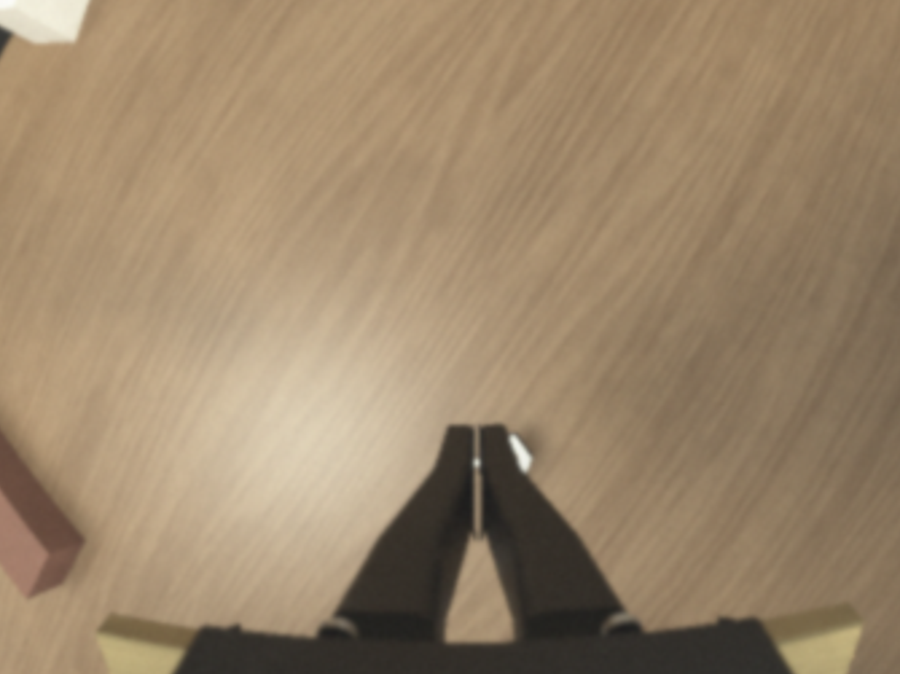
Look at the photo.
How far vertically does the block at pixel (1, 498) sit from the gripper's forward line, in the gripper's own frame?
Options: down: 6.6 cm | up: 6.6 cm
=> down: 6.6 cm
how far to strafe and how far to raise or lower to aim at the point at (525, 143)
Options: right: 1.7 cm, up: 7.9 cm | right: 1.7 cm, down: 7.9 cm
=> right: 1.7 cm, up: 7.9 cm
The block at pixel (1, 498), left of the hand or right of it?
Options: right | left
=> left
